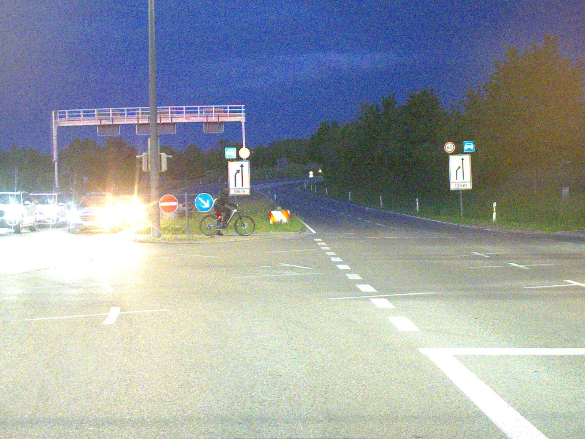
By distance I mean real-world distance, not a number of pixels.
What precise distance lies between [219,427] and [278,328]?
20.6ft

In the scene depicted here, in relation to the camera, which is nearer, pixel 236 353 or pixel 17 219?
pixel 236 353

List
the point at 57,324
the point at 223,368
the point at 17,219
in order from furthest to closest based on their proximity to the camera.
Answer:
the point at 17,219
the point at 57,324
the point at 223,368

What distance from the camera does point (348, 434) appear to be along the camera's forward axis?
807 cm

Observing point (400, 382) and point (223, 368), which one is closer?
point (400, 382)

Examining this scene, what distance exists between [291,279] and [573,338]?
975cm

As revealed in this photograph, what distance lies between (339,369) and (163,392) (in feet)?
6.18

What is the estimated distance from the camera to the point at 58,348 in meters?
12.5

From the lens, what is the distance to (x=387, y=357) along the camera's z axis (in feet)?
39.0

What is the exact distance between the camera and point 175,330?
1418cm

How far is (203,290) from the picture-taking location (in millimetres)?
20159

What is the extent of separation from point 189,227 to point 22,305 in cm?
2970

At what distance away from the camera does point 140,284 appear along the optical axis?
21679 millimetres

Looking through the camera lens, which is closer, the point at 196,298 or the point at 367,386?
the point at 367,386

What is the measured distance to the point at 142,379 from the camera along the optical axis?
34.0ft

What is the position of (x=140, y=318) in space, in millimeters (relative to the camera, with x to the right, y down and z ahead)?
(-1887, 1227, 15558)

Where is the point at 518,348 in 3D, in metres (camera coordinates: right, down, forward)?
(2.28, 1.30, 12.69)

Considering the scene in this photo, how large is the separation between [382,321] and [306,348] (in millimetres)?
2946

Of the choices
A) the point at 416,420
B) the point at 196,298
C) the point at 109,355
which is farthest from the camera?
the point at 196,298

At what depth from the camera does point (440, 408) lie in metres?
9.02

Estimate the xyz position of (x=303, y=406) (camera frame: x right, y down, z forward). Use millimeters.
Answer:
(78, 1354, 9119)

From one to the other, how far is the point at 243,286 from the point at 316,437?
1323 centimetres

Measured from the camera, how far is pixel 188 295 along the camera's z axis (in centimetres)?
1934
